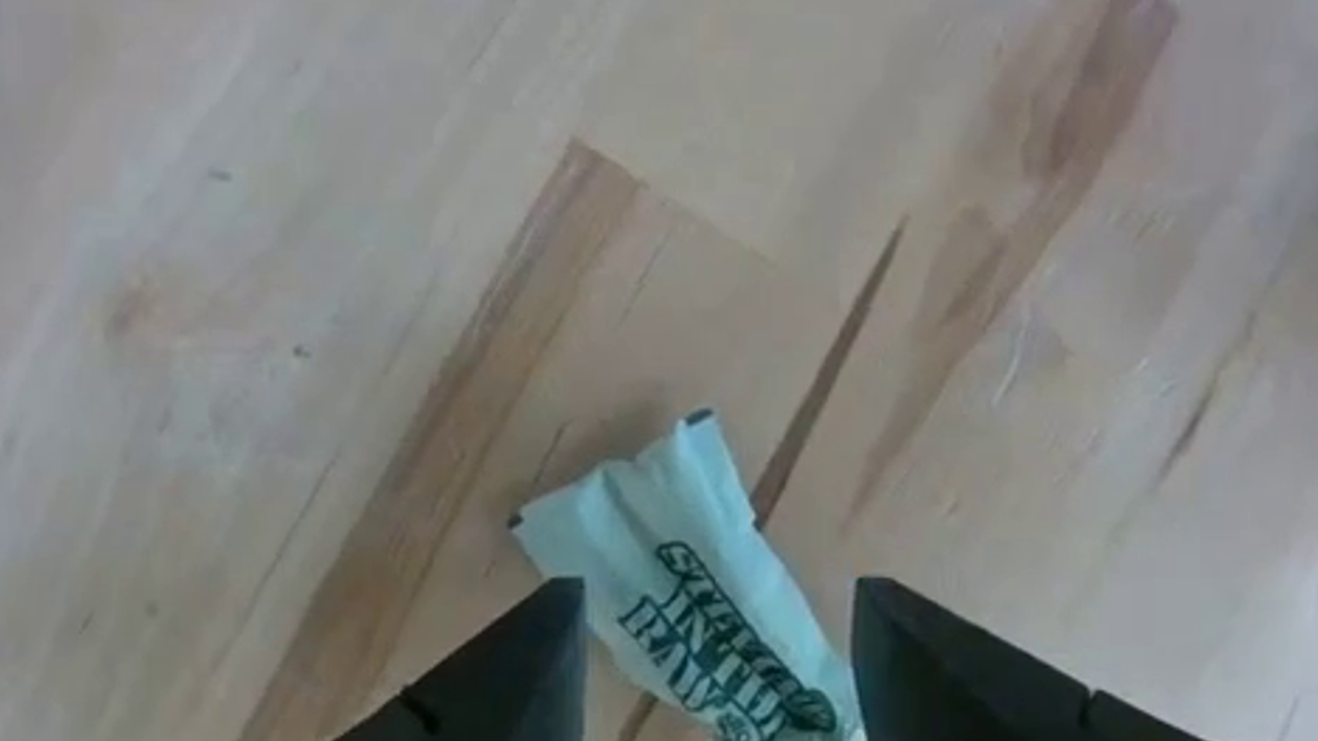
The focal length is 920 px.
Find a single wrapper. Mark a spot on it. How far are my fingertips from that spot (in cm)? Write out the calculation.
Where the fingertips would meet: at (742, 629), depth ≈ 10.9 cm
Single wrapper: at (711, 624), depth ≈ 11.7 cm
Forward = object depth - fingertip depth = 11.7 - 10.9 = 0.8 cm
Right of the fingertips ≈ -0.3 cm
Down from the fingertips ≈ 0.1 cm
Straight-line distance = √(forward² + right² + down²) = √(0.8² + (-0.3)² + 0.1²) = 0.9 cm
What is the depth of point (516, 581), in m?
0.118
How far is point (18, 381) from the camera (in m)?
0.105
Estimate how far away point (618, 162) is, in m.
0.117
